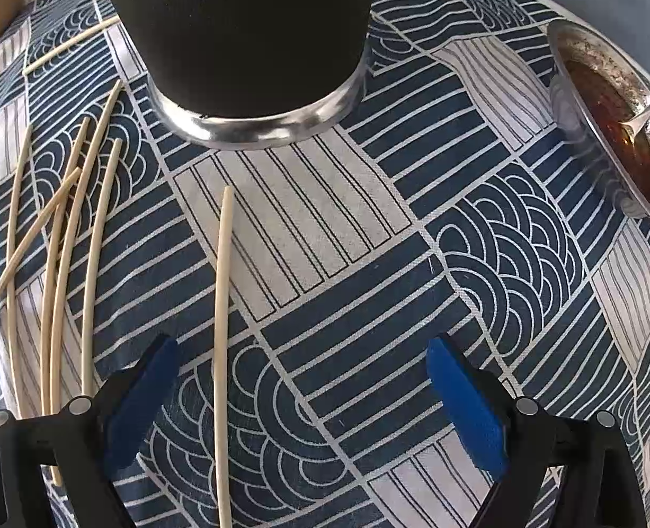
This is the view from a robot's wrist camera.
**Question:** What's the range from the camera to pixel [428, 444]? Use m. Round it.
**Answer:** about 0.11 m

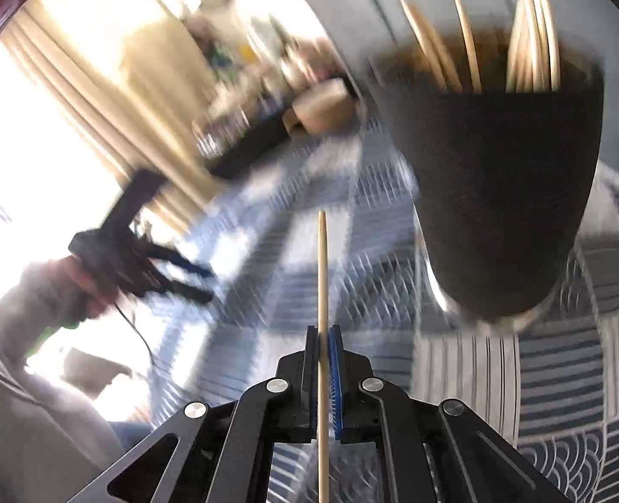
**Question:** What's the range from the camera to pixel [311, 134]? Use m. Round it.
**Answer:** about 0.51 m

